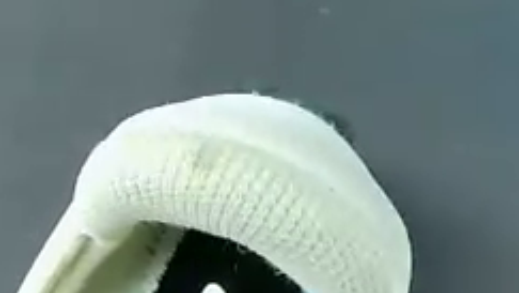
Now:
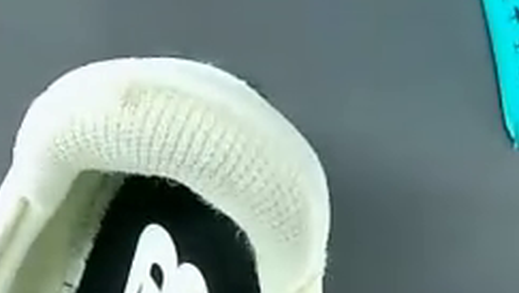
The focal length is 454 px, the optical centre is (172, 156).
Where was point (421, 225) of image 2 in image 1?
[496, 283]
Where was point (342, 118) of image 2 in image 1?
[431, 162]
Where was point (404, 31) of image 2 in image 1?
[501, 73]
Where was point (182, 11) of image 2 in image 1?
[276, 34]
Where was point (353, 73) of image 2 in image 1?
[446, 115]
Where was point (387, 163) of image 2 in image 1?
[471, 214]
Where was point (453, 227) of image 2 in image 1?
out of view
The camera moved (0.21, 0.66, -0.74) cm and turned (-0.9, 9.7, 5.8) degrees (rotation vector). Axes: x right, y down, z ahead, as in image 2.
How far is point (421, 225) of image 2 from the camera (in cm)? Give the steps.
Match in image 1: (496, 283)
Lens distortion: too large to triangulate
Estimated depth ≈ 16.6 cm
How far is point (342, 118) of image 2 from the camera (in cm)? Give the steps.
Match in image 1: (431, 162)
Lens distortion: too large to triangulate
Estimated depth ≈ 17.3 cm
